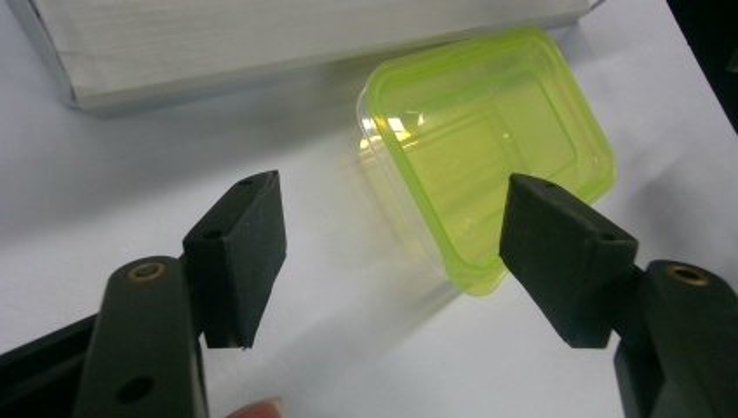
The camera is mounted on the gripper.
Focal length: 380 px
The range from the camera to point (68, 291) is 138 mm.
In this photo, of point (105, 307) and point (658, 197), the more distant one is point (658, 197).
Looking at point (458, 39) and point (657, 47), the one further back is point (657, 47).
Depth-wise, of point (486, 363) and point (235, 169), the nearer is point (235, 169).
In the real scene, point (658, 197) and point (657, 47) are separated by 188 mm, point to point.
A straight line from point (68, 291) to point (235, 169) would be 79 mm long.
